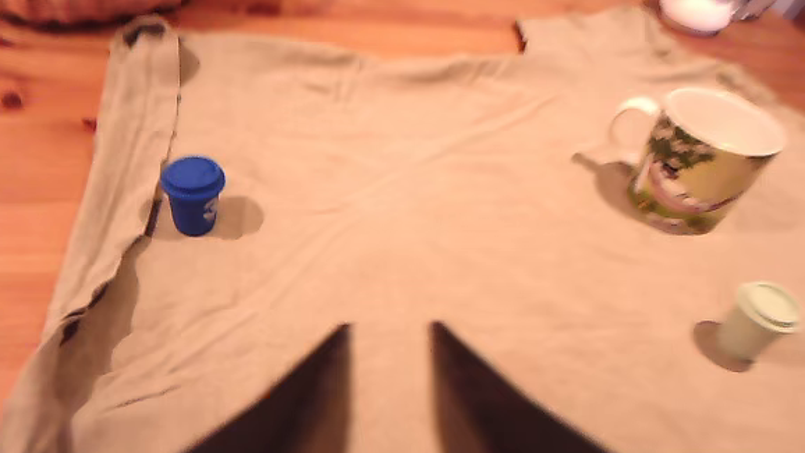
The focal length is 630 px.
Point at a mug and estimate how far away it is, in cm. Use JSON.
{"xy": [713, 141], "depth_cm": 41.5}
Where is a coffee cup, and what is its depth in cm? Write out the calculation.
Position in the image: (194, 180)
Endpoints: (185, 158), (209, 229)
Span in the image = sqrt((209 - 185)^2 + (229 - 158)^2) = 75 px
Actual span ≈ 4.5 cm
Depth = focal length * actual span / span in the image = 630 * 4.5 / 75 = 37.8 cm
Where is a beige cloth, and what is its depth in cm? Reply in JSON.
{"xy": [412, 191], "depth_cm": 44.6}
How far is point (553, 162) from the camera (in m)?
0.502
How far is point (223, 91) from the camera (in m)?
0.498
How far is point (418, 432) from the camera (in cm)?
30.8
